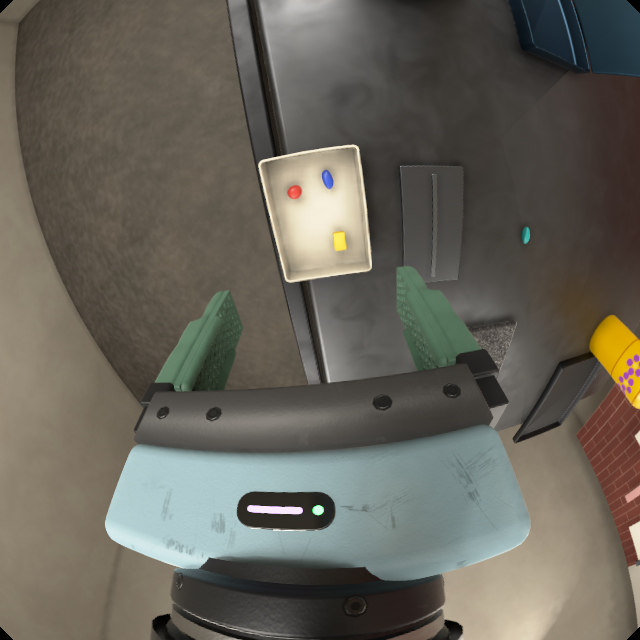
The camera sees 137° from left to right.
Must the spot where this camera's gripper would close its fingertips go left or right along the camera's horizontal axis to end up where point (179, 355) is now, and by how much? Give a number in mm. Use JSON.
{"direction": "left", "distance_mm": 56}

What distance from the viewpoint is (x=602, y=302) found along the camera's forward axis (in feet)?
1.122

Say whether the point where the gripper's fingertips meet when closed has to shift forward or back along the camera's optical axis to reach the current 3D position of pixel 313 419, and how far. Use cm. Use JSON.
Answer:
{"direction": "back", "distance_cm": 9.4}

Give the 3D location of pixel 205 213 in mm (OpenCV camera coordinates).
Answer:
(-487, -453, 1003)

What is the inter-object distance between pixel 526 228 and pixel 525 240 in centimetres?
1.7

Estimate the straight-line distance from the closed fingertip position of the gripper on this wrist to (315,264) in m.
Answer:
0.174

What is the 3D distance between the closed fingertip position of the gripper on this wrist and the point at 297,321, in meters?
0.268

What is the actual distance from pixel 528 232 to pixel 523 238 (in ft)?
0.040

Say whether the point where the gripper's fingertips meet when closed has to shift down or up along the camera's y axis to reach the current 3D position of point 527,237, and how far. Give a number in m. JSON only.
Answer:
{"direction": "up", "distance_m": 0.101}

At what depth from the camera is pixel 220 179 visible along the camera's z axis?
36.37 inches

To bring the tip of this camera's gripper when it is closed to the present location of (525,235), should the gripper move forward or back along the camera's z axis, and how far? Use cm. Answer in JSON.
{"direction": "forward", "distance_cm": 12.4}

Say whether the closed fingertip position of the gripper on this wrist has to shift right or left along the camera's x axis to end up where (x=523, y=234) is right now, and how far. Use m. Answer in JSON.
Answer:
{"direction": "right", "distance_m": 0.283}

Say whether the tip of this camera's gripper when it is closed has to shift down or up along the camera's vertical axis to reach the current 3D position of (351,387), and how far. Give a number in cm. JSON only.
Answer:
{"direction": "down", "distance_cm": 2.9}

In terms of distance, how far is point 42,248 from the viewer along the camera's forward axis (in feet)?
3.144

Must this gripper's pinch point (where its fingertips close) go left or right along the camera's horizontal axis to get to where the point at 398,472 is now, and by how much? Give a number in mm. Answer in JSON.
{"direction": "right", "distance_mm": 18}

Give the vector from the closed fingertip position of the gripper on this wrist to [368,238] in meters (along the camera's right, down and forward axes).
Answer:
(0.055, -0.075, 0.120)

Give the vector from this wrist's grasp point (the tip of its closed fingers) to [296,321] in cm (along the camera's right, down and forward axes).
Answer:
(-3.4, 1.5, 26.5)

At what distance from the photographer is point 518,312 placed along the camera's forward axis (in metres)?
0.359

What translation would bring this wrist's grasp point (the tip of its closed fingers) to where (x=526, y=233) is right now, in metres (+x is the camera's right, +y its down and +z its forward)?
(0.285, -0.106, 0.122)
